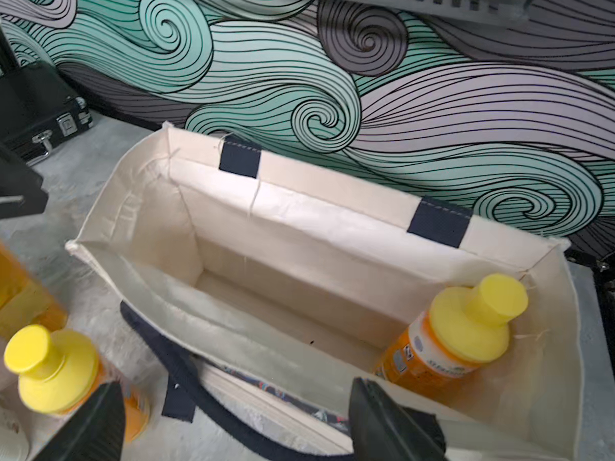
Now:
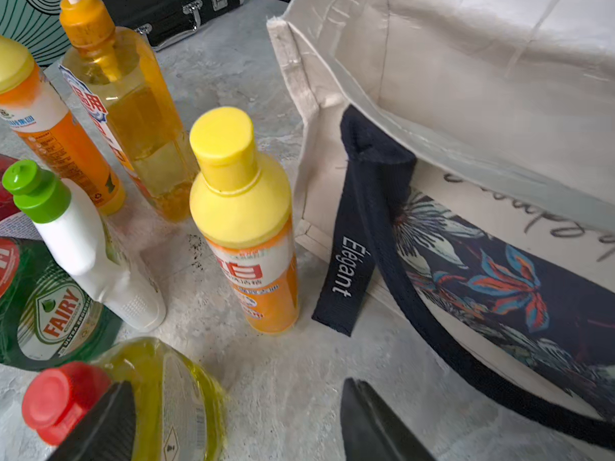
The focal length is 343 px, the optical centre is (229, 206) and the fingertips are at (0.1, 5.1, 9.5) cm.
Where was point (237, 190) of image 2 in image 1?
[49, 377]
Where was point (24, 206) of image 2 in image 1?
out of view
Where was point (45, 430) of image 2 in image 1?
out of view
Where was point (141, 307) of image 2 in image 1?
[0, 455]
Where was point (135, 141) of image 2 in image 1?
out of view
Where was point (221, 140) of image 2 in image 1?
[24, 356]
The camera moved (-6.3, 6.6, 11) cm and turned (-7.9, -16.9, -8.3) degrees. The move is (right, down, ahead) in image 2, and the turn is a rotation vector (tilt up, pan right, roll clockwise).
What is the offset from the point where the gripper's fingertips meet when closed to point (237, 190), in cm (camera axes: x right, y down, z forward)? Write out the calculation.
Same point in image 1: (49, 377)
Lens distortion: small, but non-square pixels can throw off triangulation
Depth ≈ 15.4 cm
Right of the camera = (x - centre x) * depth / focal length = (237 - 229) * 15.4 / 343 = 0.4 cm
Down from the camera = (y - centre y) * depth / focal length = (190 - 206) * 15.4 / 343 = -0.7 cm
Offset = (right, down, depth) - fingertips = (0.4, -0.7, 15.4) - (0.1, 5.1, 9.5) = (0.3, -5.8, 5.9) cm
Would closing now pinch that exact spot? no
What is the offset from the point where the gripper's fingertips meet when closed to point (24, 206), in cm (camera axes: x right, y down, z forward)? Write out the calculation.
Same point in image 1: out of view, so can't triangulate
Depth ≈ 21.9 cm
Right of the camera = (x - centre x) * depth / focal length = (24 - 229) * 21.9 / 343 = -13.1 cm
Down from the camera = (y - centre y) * depth / focal length = (206 - 206) * 21.9 / 343 = 0.0 cm
Offset = (right, down, depth) - fingertips = (-13.1, 0.0, 21.9) - (0.1, 5.1, 9.5) = (-13.2, -5.1, 12.4) cm
Would closing now pinch that exact spot? no
